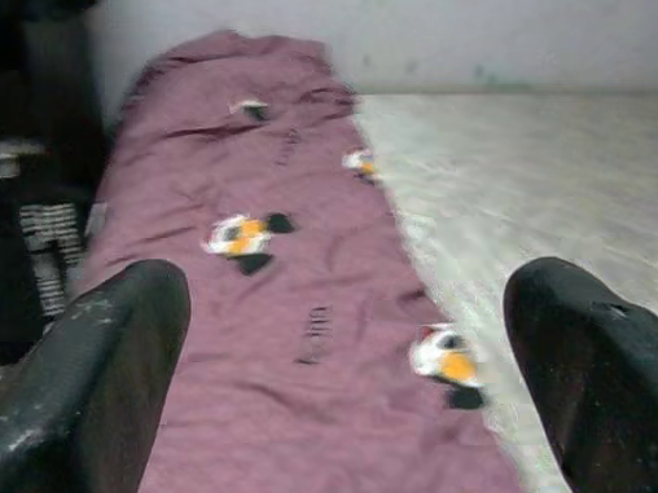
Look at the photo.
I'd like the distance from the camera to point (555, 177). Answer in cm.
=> 100.0 centimetres
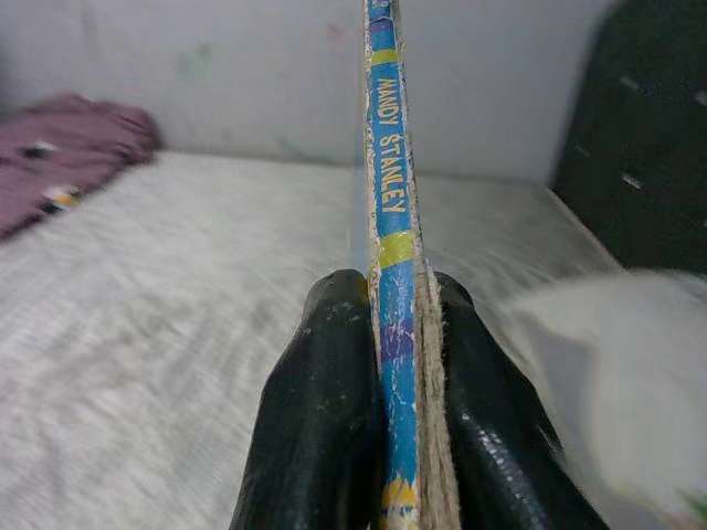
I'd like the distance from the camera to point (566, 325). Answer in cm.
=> 58.9 centimetres
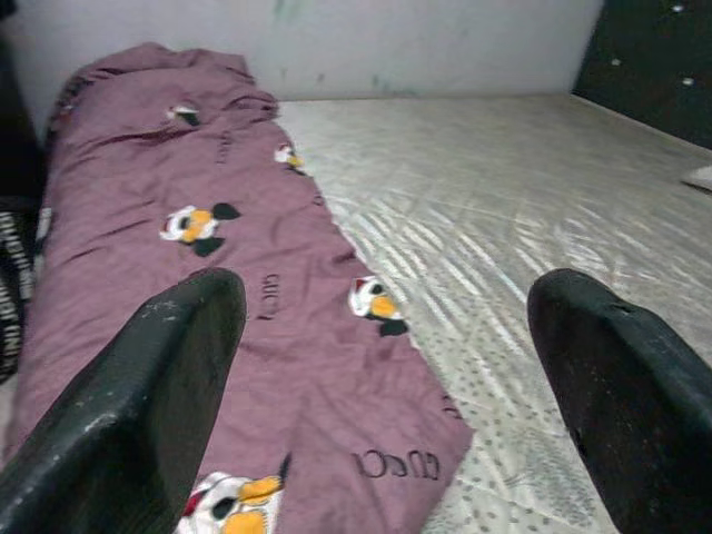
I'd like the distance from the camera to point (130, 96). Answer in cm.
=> 102.9 centimetres
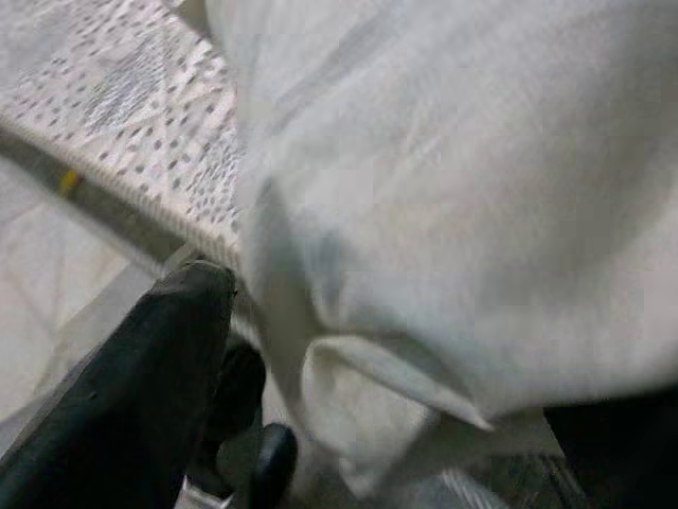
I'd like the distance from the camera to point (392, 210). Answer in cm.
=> 7.0 centimetres
